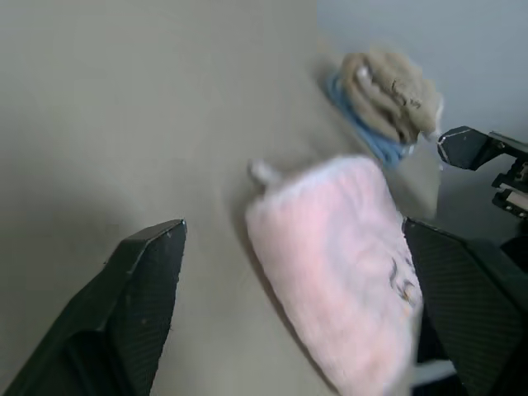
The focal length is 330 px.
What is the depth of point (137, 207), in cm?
15.3
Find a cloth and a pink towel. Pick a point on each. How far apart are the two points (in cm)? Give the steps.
Cloth: at (388, 150), depth ≈ 42.5 cm
Pink towel: at (340, 267), depth ≈ 18.6 cm
Difference across the image ≈ 15.8 cm
Depth difference = 42.5 − 18.6 = 23.9 cm
Distance = √(difference across the image² + depth difference²) = √(15.8² + 23.9²) = 28.7 cm
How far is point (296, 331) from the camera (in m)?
0.17
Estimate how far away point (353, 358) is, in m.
0.17
